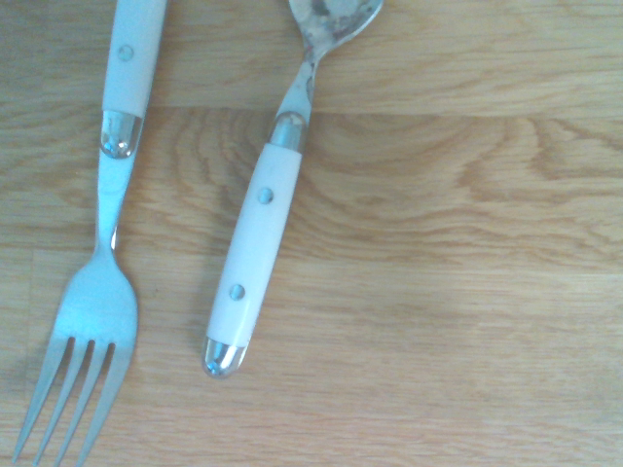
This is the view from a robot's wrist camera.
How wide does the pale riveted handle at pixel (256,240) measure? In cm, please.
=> 1.5 cm.
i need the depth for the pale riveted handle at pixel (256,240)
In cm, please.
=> 18.6 cm.
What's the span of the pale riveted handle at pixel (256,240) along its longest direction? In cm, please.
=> 6.4 cm.
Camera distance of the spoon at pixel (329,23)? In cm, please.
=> 19.7 cm.
